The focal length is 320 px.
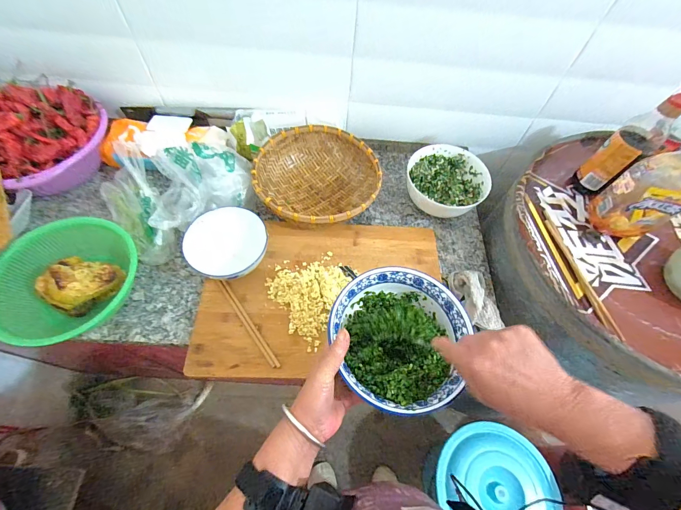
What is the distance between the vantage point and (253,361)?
54.5cm

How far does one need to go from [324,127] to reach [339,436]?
3.396ft

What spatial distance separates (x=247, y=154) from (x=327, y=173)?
0.191 m

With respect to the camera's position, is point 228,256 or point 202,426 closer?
point 228,256

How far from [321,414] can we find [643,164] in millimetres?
627

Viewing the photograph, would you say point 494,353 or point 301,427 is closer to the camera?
point 494,353

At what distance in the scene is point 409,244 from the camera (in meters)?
0.672

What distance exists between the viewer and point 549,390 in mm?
273

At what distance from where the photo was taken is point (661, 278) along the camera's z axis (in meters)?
0.557

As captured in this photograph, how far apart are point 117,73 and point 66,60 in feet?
0.338

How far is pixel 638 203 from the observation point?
529 millimetres

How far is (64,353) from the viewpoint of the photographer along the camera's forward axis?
1030mm

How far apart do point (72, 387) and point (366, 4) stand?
4.622 ft

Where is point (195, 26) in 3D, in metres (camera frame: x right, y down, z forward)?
(-0.297, -0.470, 0.652)

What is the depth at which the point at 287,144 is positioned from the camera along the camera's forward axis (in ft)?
2.442

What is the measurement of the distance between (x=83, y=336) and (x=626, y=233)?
3.278 ft

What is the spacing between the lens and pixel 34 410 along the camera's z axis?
3.244ft

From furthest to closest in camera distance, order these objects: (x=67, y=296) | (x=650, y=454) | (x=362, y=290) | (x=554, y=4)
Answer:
1. (x=554, y=4)
2. (x=67, y=296)
3. (x=362, y=290)
4. (x=650, y=454)

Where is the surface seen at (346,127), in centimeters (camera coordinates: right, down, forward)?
(1.4, -31.3, 77.6)

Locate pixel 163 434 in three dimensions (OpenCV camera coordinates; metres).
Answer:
(-0.583, 0.591, 1.046)

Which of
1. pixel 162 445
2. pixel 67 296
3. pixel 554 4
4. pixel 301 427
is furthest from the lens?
pixel 162 445

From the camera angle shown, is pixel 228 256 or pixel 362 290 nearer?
pixel 362 290

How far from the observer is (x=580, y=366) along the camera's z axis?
579mm
